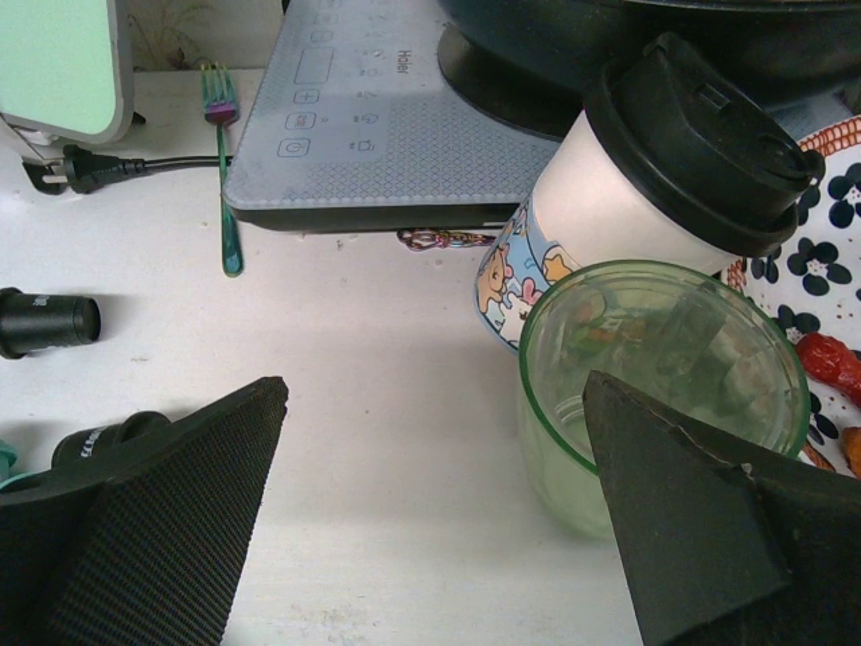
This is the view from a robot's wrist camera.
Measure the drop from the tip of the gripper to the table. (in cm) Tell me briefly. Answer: To bring its tips level with the table, the hand must descend 9.6 centimetres.
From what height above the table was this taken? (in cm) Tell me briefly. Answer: The camera is 22.7 centimetres above the table.
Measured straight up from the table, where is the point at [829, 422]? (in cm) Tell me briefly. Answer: The point at [829, 422] is 3.2 centimetres above the table.
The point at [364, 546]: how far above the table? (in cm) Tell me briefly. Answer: The point at [364, 546] is 0.0 centimetres above the table.
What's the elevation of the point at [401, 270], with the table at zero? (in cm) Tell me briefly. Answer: The point at [401, 270] is 0.0 centimetres above the table.
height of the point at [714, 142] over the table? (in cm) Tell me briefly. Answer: The point at [714, 142] is 12.9 centimetres above the table.
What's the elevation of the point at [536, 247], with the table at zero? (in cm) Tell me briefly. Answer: Relative to the table, the height of the point at [536, 247] is 7.3 centimetres.
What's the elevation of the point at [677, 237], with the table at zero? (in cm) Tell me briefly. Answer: Relative to the table, the height of the point at [677, 237] is 10.3 centimetres.
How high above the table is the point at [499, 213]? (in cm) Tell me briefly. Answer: The point at [499, 213] is 3.7 centimetres above the table.
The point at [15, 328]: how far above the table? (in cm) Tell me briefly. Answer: Relative to the table, the height of the point at [15, 328] is 2.6 centimetres.
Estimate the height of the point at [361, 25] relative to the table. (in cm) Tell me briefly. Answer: Relative to the table, the height of the point at [361, 25] is 4.8 centimetres.
